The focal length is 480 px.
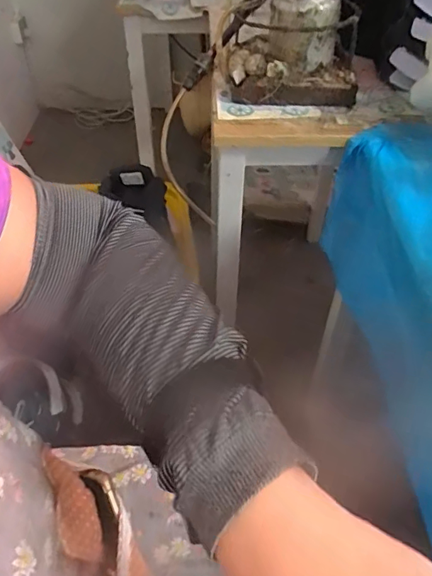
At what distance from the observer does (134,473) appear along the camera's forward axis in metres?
0.512

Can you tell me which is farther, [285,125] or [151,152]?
[151,152]

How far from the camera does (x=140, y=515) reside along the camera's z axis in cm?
50.5

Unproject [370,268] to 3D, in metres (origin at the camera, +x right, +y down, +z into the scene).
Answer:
(0.233, -0.031, 0.731)

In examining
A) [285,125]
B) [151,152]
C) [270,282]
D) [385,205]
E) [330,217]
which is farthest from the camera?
[270,282]

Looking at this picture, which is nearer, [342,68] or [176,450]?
[176,450]

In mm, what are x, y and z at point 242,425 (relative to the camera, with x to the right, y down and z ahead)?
(14, 69, 249)

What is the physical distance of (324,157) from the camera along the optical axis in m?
0.729

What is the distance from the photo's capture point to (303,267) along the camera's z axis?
1680mm

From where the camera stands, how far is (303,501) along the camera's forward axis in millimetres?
230

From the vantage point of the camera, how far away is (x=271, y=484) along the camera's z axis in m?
0.228

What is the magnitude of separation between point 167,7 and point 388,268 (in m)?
0.816

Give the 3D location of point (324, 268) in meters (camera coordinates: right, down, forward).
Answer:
(0.367, -0.070, 1.643)

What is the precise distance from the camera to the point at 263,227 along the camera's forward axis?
166.4 cm

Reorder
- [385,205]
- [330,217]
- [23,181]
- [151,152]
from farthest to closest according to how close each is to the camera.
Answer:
[151,152] → [330,217] → [385,205] → [23,181]

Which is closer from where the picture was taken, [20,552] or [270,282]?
[20,552]

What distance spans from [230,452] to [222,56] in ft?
2.199

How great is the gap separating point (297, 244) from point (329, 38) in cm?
98.0

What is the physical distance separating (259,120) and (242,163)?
6.7 cm

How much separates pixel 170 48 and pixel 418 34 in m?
1.437

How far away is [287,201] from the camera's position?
5.760 feet

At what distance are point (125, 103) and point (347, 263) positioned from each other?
1772 millimetres

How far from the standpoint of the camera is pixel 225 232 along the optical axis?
33.25 inches
